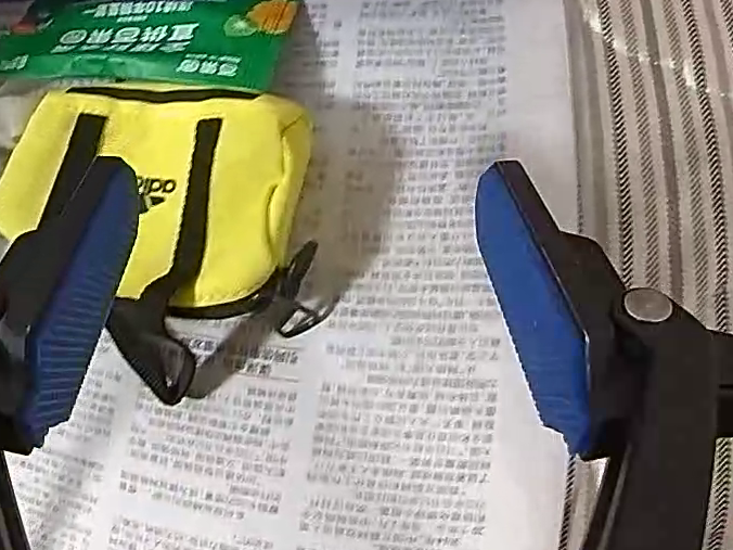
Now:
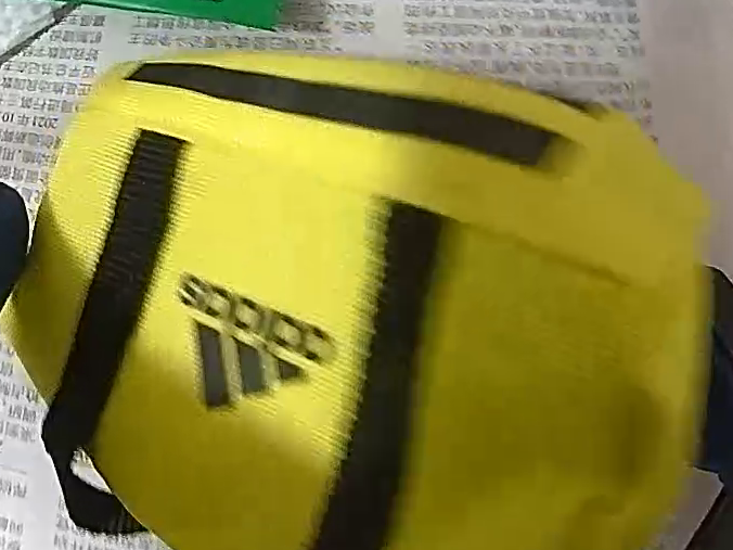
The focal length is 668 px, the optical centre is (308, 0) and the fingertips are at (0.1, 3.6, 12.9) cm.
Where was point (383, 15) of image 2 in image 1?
[339, 99]
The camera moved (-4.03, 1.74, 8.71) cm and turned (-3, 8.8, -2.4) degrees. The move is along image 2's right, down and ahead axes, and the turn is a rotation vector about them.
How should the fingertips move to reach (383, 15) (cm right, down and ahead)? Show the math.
Match in image 1: (339, 99)
Lens distortion: small
With the camera's turn undone = (339, 99) rotated by (3, -8.8, 2.4) degrees = (233, 63)
Shift in x = 233 - 383 = -150 px
Pixels from centre = 233 - 308 = -75 px
Depth = (focal length * move right - pixels from centre * move ahead) / shift = (668 * (-4.03) - (-75) * 8.71) / (-150) = (-2692.04 - (-653.25)) / (-150) = -2038.79 / (-150) = 13.6 cm
Right of the camera = (x - centre x) * depth / focal length = (383 - 308) * 13.6 / 668 = 1.5 cm
Down from the camera = (y - centre y) * depth / focal length = (15 - 0) * 13.6 / 668 = 0.3 cm
From the fingertips = (right, down, depth) - fingertips = (1.5, 0.3, 13.6) - (0.1, 3.6, 12.9) = (1.4, -3.3, 0.7) cm
If I closed now, would that point be between the fingertips? no
